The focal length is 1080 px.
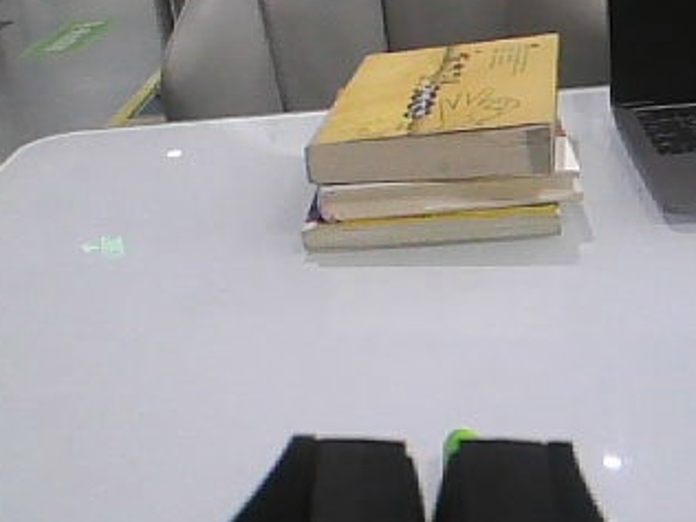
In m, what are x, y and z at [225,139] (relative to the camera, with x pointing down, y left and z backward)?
(-0.098, 0.098, -0.882)

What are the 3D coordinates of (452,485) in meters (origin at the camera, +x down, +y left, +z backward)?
(0.022, -0.010, -0.106)

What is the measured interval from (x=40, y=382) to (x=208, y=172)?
0.978 ft

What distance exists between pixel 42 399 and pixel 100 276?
0.142 meters

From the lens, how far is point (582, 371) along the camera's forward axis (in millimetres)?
485

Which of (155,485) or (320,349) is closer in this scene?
(155,485)

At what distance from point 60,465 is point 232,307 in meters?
0.152

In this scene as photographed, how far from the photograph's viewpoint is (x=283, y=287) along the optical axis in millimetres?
607

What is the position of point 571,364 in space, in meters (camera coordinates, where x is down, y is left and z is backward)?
(0.048, -0.103, -0.492)

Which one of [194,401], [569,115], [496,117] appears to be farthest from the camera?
[569,115]

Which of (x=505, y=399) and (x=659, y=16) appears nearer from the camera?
(x=505, y=399)

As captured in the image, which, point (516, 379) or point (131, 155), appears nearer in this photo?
point (516, 379)

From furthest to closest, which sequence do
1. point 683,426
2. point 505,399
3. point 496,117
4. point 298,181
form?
point 298,181 > point 496,117 > point 505,399 > point 683,426

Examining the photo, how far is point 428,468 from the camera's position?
43.2 centimetres

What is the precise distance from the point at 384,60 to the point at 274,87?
373mm

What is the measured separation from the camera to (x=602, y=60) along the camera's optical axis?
1.089 meters

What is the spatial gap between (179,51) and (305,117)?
9.48 inches

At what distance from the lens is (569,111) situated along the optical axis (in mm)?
848

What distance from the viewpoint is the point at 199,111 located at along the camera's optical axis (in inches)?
42.49

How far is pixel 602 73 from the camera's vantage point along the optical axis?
3.585 feet

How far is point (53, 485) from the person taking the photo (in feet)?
1.495

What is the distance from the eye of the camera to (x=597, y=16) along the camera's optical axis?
1.092m

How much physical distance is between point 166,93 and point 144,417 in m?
0.634
